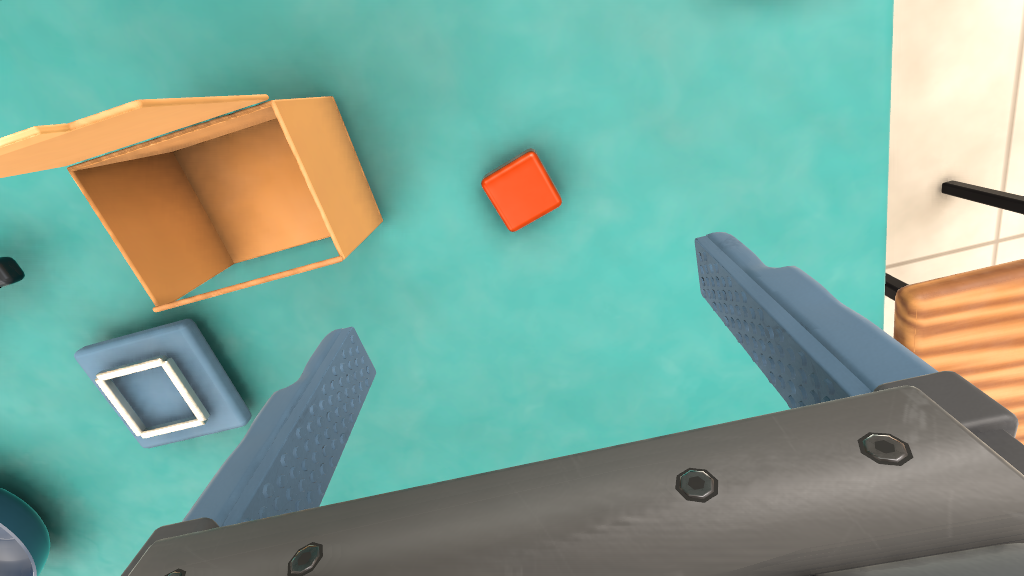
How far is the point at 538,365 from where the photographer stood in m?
0.441

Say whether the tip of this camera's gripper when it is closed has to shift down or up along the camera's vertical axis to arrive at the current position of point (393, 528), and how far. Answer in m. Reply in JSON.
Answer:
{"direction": "down", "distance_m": 0.024}

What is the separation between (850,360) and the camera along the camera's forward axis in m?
0.081

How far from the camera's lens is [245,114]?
10.60 inches

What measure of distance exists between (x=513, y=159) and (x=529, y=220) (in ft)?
0.154

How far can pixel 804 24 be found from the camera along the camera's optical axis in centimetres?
32.6

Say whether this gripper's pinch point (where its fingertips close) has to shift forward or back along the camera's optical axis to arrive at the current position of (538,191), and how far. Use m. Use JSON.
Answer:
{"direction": "forward", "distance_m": 0.199}

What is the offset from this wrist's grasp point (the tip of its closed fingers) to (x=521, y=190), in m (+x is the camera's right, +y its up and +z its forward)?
(0.003, 0.080, 0.199)

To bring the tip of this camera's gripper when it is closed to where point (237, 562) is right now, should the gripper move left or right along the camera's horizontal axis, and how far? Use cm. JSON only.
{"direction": "left", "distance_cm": 4.1}

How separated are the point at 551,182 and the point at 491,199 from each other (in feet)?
0.154

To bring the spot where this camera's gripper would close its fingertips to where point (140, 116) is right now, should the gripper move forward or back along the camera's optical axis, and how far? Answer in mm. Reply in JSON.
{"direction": "forward", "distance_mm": 41}

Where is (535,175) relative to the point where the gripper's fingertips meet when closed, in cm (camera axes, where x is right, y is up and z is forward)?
(1.4, 9.0, 19.5)

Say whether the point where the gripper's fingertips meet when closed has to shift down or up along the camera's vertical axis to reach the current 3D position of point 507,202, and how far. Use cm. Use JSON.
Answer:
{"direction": "up", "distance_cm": 7.2}

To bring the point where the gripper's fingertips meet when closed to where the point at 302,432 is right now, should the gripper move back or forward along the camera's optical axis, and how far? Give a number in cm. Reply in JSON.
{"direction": "back", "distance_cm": 3.8}

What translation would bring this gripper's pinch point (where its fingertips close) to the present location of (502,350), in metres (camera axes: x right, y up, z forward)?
(-0.013, -0.051, 0.283)

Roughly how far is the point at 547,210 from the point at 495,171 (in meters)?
0.049

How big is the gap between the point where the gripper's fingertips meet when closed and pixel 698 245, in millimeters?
57

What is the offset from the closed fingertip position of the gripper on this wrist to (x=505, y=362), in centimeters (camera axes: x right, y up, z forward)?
(-1.0, -6.3, 28.8)

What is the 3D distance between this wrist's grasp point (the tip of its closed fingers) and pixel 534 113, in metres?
0.243

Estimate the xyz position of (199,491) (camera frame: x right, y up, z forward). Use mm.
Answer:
(-343, -223, 515)
